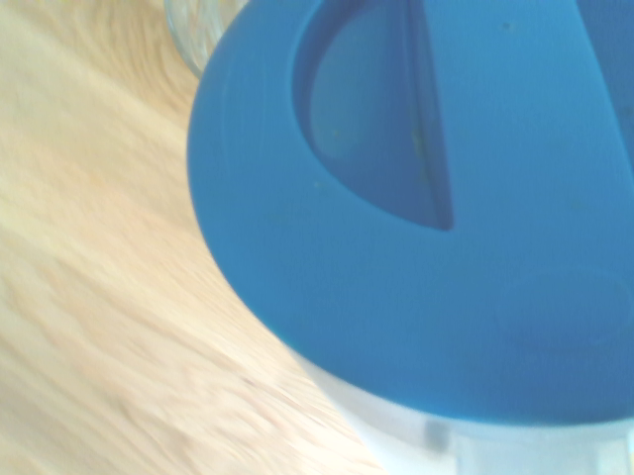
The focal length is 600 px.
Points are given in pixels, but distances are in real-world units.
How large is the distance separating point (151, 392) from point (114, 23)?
0.736 ft

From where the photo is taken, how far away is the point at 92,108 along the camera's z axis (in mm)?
365

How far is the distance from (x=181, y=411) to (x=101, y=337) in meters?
0.06

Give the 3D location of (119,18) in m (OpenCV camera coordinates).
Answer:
(-0.122, -0.132, 0.374)

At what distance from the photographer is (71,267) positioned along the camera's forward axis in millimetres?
351

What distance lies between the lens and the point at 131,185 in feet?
1.18

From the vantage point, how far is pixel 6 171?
1.169ft

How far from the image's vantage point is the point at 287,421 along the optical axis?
34.6 cm

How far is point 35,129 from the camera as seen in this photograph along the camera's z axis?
1.185 ft

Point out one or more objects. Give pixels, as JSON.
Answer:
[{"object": "blue lid", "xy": [427, 198]}]

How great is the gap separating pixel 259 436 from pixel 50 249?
6.37 inches

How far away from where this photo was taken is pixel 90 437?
341mm

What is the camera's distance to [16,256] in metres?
0.35

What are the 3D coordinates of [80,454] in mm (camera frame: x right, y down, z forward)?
(-133, 125, 339)

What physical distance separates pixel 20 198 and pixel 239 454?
0.641 ft
